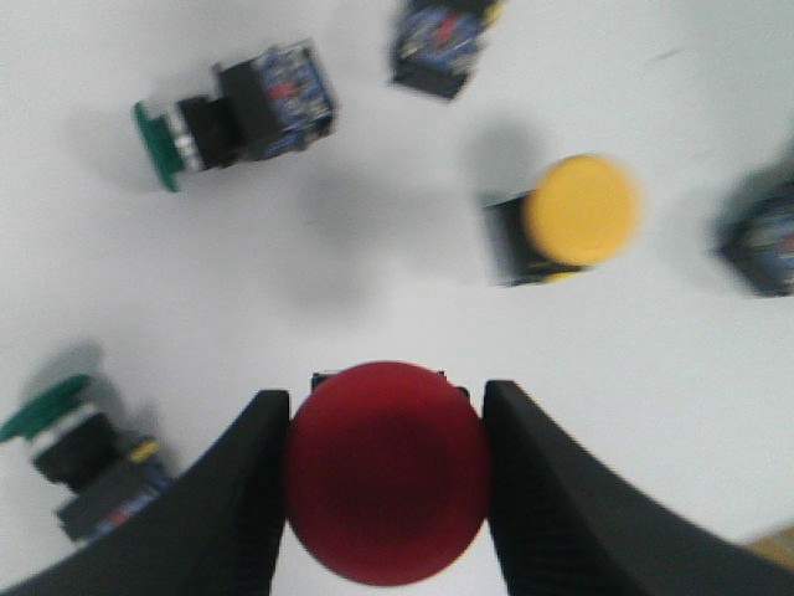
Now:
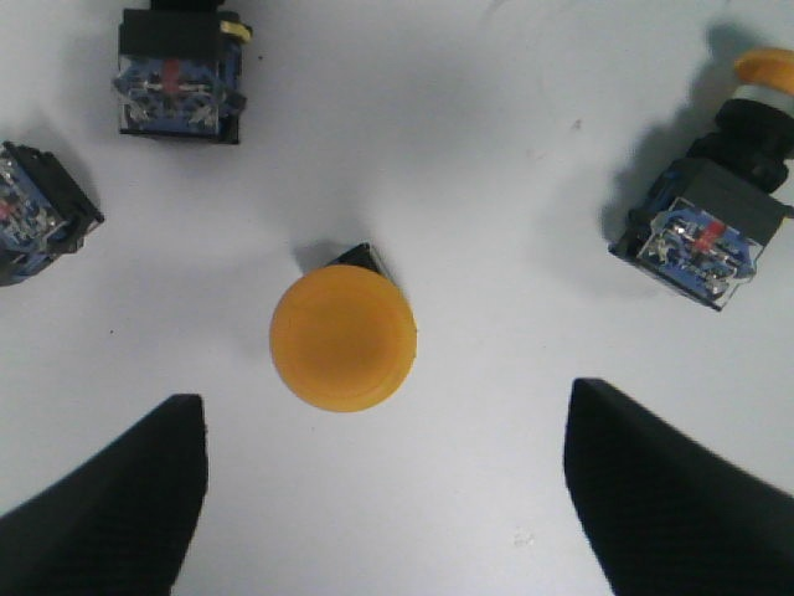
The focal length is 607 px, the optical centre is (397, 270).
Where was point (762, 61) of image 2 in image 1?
out of view
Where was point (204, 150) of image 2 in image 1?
[420, 103]
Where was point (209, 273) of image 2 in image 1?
[400, 197]
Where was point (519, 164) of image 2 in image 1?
[656, 173]
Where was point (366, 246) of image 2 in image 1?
hidden
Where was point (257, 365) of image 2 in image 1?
[421, 281]
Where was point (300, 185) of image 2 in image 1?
[488, 147]
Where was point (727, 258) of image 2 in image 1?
out of view
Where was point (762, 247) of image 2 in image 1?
out of view
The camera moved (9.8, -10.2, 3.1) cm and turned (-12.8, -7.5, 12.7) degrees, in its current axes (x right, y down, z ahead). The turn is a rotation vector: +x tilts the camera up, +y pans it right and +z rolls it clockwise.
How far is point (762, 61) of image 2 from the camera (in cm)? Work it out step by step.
In image 1: out of view, so can't triangulate
Estimated depth: about 19.9 cm
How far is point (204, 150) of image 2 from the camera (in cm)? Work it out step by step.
In image 1: (420, 103)
Lens distortion: small
Without the rotation = (420, 103) rotated by (12.8, 7.5, -12.7) degrees = (448, -67)
Shift in x = 448 - 204 = 244 px
Pixels from centre = 448 - 397 = 51 px
Depth = (focal length * move right - pixels from centre * move ahead) / shift = (607 * 9.8 - 51 * 3.1) / 244 = (5948.6 - 158.1) / 244 = 5790.5 / 244 = 23.7 cm
